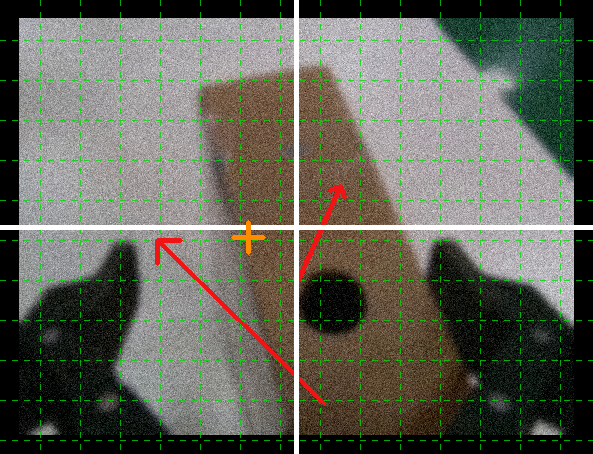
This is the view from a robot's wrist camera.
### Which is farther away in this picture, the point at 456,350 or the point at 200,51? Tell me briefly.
It would be the point at 200,51.

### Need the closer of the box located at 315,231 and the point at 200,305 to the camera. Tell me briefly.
The box located at 315,231 is in front.

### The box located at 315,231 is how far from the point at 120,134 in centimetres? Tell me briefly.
It's about 34.7 cm.

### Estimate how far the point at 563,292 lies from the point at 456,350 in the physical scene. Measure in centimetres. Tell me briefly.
It comes to 33.3 cm.

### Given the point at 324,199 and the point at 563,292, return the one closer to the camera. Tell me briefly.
Looks like the point at 324,199.

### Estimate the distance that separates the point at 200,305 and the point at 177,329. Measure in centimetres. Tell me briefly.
Around 2.6 cm, point to point.

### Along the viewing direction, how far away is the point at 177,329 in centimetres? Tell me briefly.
Approximately 36.1 cm.

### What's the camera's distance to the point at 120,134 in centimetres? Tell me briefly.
Close to 43.3 cm.

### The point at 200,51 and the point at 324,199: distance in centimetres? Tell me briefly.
Around 40.1 cm.

